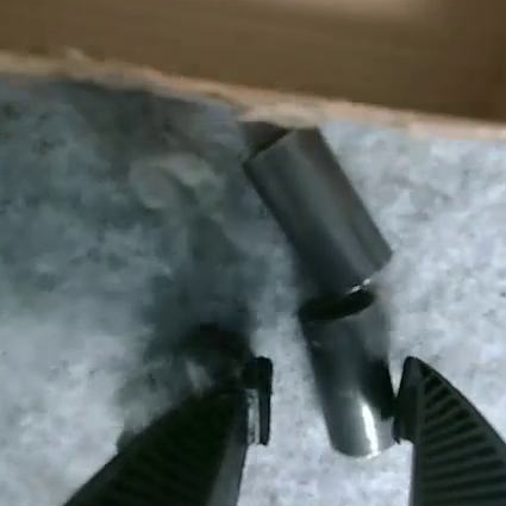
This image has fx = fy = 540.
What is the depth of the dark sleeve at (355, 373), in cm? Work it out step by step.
Actual size ≈ 3.8 cm
Opposite edges: (337, 298), (375, 455)
Size in pixels = √((375 - 337)² + (455 - 298)²) = 162 px
Distance from the camera = focal length · actual size / size in pixels = 540 · 3.8 / 162 = 12.7 cm
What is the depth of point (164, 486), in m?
0.086
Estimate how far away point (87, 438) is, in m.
0.133
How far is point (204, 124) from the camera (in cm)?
11.7
